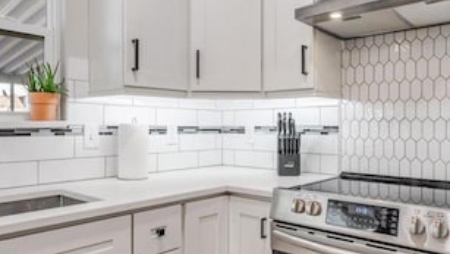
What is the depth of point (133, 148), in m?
2.072
